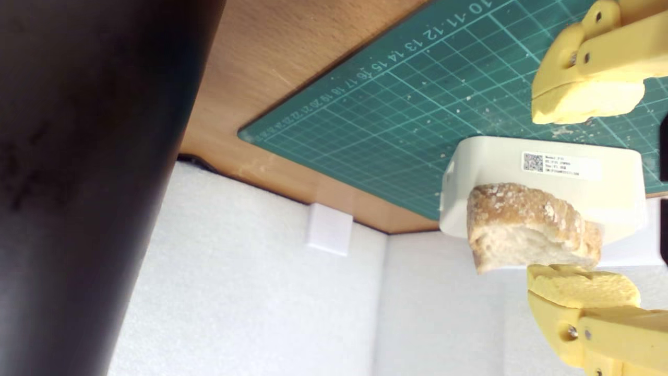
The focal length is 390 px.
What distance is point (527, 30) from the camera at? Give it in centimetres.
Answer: 21.5 cm
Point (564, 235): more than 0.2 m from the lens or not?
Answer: yes
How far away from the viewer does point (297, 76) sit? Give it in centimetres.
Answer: 29.6 cm
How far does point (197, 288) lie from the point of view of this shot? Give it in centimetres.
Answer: 49.1 cm
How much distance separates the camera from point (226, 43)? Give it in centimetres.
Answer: 27.4 cm
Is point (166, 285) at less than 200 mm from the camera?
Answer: no
